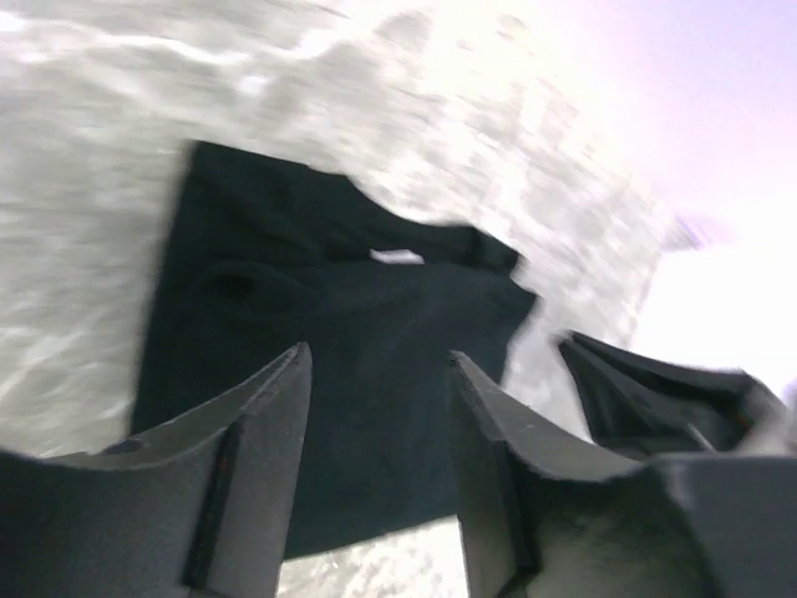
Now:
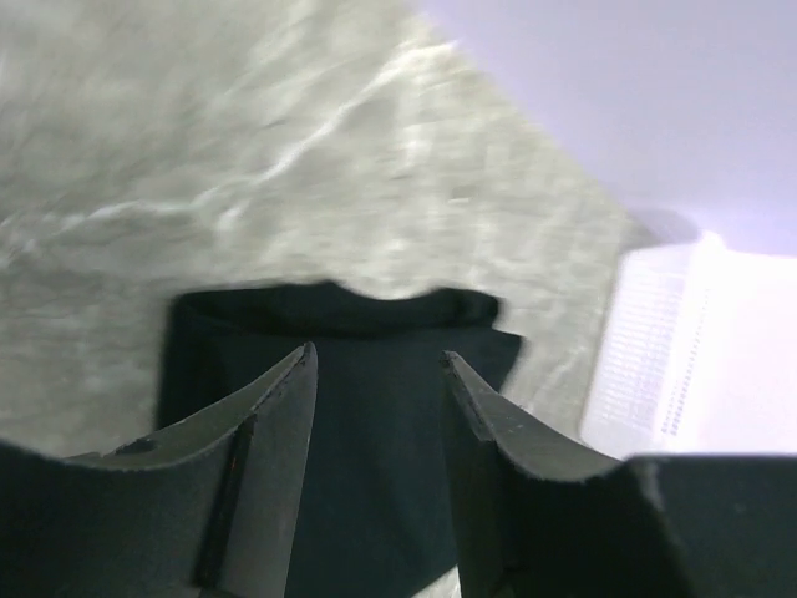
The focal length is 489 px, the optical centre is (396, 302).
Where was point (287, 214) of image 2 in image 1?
[310, 99]
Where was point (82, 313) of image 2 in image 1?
[102, 130]
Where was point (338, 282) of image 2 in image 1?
[354, 182]
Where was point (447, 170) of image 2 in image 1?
[479, 106]
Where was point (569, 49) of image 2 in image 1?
out of view
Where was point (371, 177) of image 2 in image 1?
[399, 88]
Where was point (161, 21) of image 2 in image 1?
out of view
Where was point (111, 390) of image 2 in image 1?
[118, 214]
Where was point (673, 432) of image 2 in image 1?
hidden
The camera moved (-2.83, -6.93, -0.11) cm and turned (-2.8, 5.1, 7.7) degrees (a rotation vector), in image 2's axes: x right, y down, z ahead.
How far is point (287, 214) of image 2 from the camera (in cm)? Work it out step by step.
Same point in image 1: (310, 99)
Lens distortion: small
With the camera's turn undone = (310, 99) rotated by (2.8, -5.1, -7.7) degrees = (232, 82)
Disparity in y = 82 - 214 = -132 px
Pixels from centre = 82 - 302 = -220 px
Depth = (focal length × move down - pixels from centre × move ahead) / disparity = (489 × (-6.93) - (-220) × (-0.11)) / (-132) = (-3388.77 - 24.2) / (-132) = -3412.97 / (-132) = 25.9 cm
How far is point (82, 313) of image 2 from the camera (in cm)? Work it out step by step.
Same point in image 1: (102, 130)
Lens distortion: small
With the camera's turn undone = (102, 130) rotated by (2.8, -5.1, -7.7) degrees = (9, 138)
Disparity in y = 138 - 313 = -175 px
Pixels from centre = 138 - 302 = -164 px
Depth = (focal length × move down - pixels from centre × move ahead) / disparity = (489 × (-6.93) - (-164) × (-0.11)) / (-175) = (-3388.77 - 18.04) / (-175) = -3406.81 / (-175) = 19.5 cm
